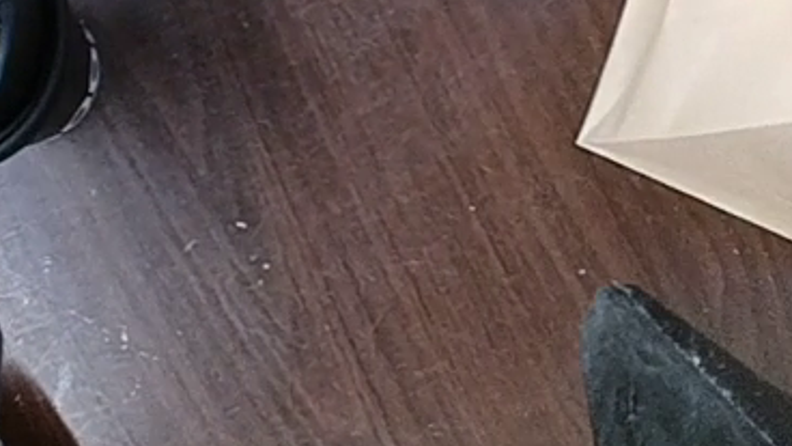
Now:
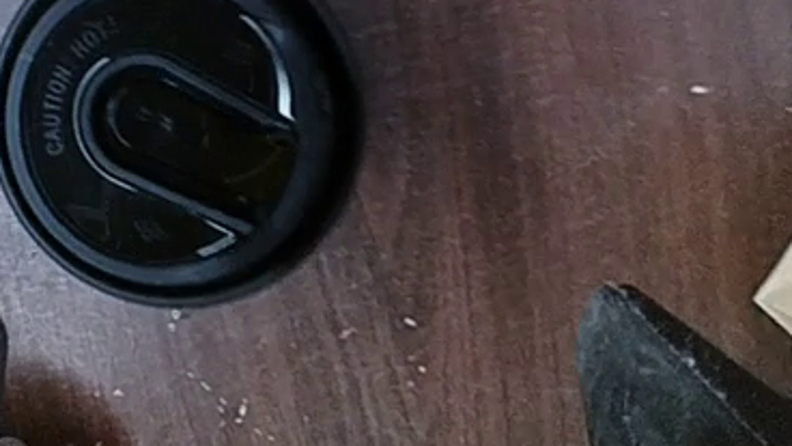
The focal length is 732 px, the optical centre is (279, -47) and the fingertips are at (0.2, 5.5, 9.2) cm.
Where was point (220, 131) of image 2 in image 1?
out of view
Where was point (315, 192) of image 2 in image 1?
[19, 46]
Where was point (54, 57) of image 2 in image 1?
out of view
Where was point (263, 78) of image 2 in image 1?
out of view
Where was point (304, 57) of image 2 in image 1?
out of view
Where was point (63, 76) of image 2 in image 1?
out of view
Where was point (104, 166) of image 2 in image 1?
out of view
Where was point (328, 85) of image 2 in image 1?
out of view
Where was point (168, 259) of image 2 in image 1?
out of view
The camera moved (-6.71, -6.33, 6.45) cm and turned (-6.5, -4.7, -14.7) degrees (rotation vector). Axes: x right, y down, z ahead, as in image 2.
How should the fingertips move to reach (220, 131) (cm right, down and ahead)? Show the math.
Match in image 1: out of view, so can't triangulate
Estimated depth: about 15.1 cm
Right of the camera = (x - centre x) * depth / focal length = (220 - 279) * 15.1 / 732 = -1.2 cm
Down from the camera = (y - centre y) * depth / focal length = (131 - (-47)) * 15.1 / 732 = 3.7 cm
Offset = (right, down, depth) - fingertips = (-1.2, 3.7, 15.1) - (0.2, 5.5, 9.2) = (-1.4, -1.8, 5.9) cm
Is that point where the fingertips would close? no
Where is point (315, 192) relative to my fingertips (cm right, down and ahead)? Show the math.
Match in image 1: (19, 46)
Lens distortion: small
Without the rotation = (19, 46) rotated by (6.5, 4.7, 14.7) degrees = (81, -97)
Shift in y = -97 - 192 = -289 px
Pixels from centre = -97 - (-47) = -50 px
Depth = (focal length * move down - pixels from centre * move ahead) / shift = (732 * (-6.33) - (-50) * 6.45) / (-289) = (-4633.56 - (-322.5)) / (-289) = -4311.06 / (-289) = 14.9 cm
Right of the camera = (x - centre x) * depth / focal length = (315 - 279) * 14.9 / 732 = 0.7 cm
Down from the camera = (y - centre y) * depth / focal length = (192 - (-47)) * 14.9 / 732 = 4.9 cm
Offset = (right, down, depth) - fingertips = (0.7, 4.9, 14.9) - (0.2, 5.5, 9.2) = (0.5, -0.6, 5.7) cm
Is that point where the fingertips would close? no
